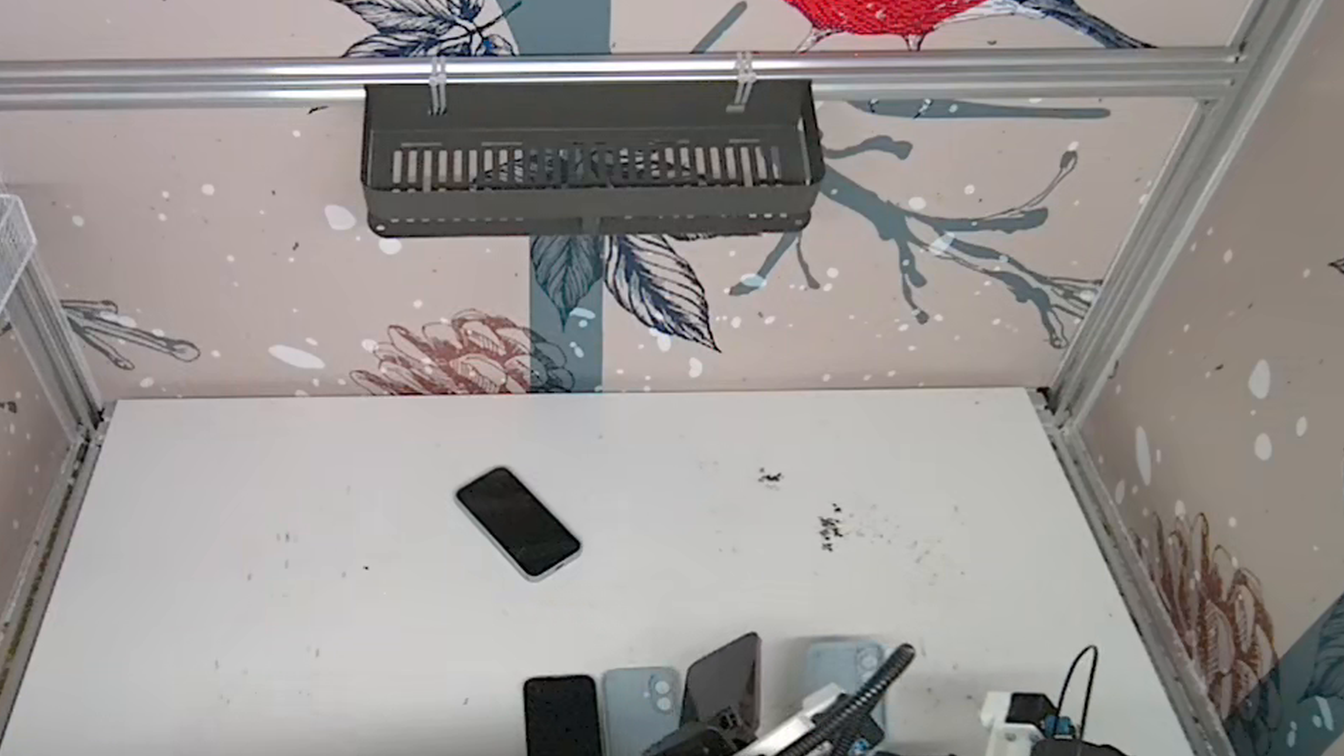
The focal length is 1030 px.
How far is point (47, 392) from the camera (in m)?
1.228
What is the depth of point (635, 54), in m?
0.976
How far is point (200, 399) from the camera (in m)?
1.271
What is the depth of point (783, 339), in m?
1.243
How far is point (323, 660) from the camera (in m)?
1.023
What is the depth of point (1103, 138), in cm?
102.9
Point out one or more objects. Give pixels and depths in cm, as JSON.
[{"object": "black phone", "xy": [532, 535], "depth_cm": 114.7}]
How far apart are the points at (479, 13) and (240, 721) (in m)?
0.700
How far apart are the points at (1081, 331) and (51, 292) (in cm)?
119.8
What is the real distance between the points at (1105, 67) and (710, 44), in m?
0.368
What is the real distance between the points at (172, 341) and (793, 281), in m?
0.732
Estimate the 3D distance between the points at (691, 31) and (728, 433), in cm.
46.1
